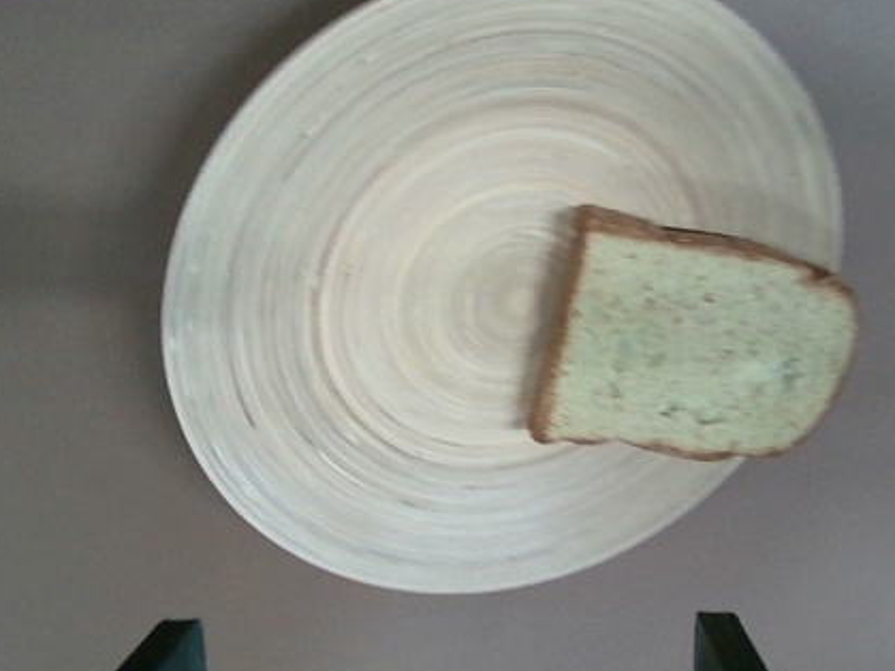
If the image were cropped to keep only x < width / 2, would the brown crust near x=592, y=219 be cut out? yes
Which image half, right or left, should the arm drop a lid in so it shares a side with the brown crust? right
